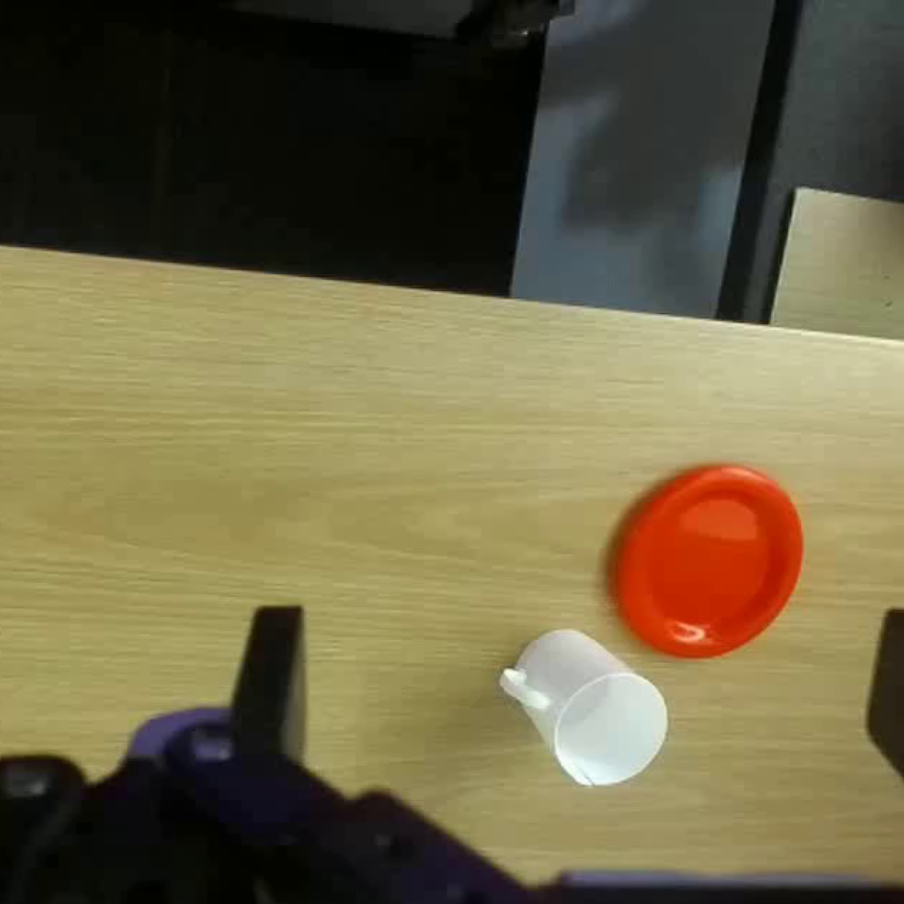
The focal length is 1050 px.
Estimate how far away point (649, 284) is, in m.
0.996
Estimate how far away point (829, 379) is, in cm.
69.3
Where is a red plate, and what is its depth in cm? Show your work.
Location: (709, 554)
Opposite edges: (709, 467), (709, 656)
Span in the image = 656 - 467 = 189 px
Physical span: about 13.1 cm
Distance = focal length * physical span / span in the image = 1050 * 13.1 / 189 = 72.8 cm
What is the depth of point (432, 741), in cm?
69.7
